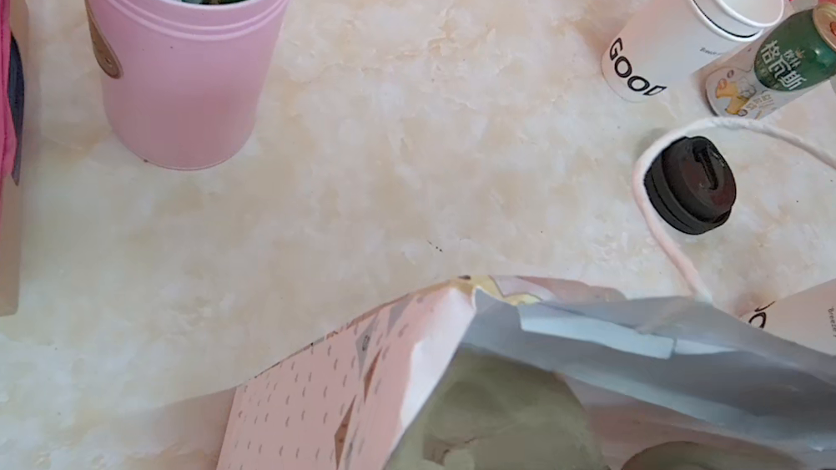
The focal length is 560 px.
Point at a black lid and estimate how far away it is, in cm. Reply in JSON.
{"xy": [690, 184], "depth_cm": 50.3}
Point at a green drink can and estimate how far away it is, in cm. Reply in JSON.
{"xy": [812, 44], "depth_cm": 49.8}
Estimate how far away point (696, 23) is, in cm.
45.9
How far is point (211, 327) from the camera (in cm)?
36.2
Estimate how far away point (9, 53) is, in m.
0.33
